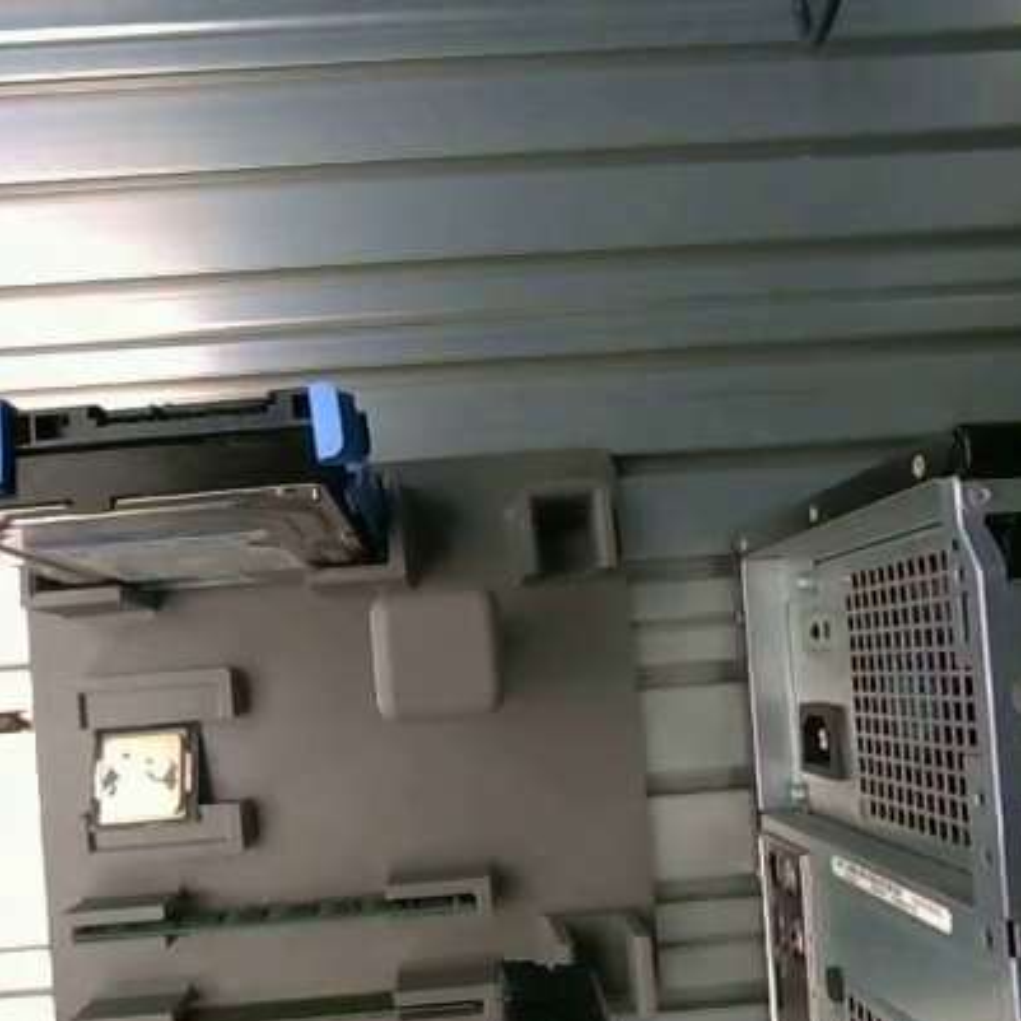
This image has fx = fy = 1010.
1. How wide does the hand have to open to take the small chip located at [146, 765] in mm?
34
